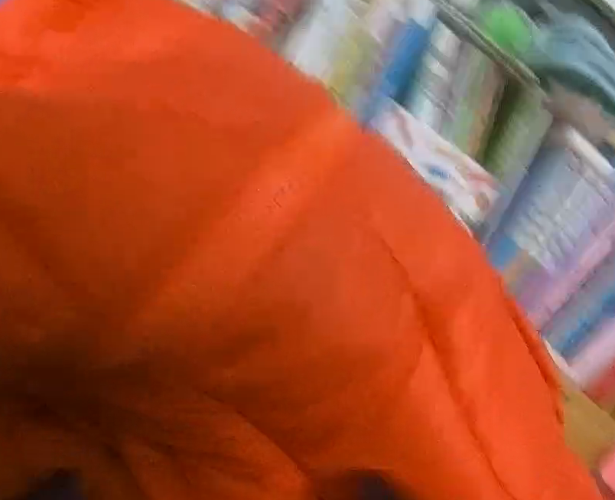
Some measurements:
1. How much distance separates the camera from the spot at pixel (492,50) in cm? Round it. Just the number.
51
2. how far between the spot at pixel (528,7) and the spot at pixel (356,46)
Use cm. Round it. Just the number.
22
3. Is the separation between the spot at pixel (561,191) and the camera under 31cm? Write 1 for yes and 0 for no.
0
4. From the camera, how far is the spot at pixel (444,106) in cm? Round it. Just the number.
52
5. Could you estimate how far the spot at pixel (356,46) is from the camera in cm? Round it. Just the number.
51
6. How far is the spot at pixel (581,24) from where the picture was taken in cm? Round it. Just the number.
52
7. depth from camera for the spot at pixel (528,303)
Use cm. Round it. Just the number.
51
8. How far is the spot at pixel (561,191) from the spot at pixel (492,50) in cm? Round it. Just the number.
15
